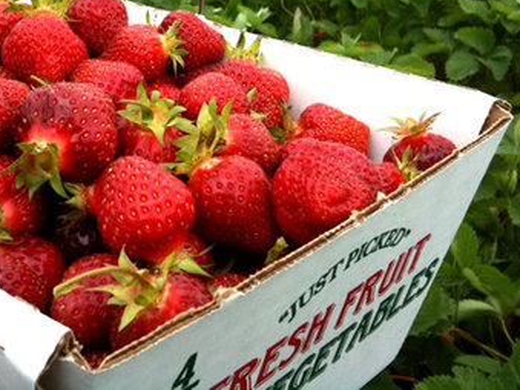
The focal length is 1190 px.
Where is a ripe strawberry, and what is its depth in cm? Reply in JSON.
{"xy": [65, 134], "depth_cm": 39.2}
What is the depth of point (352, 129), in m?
0.473
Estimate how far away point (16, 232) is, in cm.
39.1
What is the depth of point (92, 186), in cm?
40.0
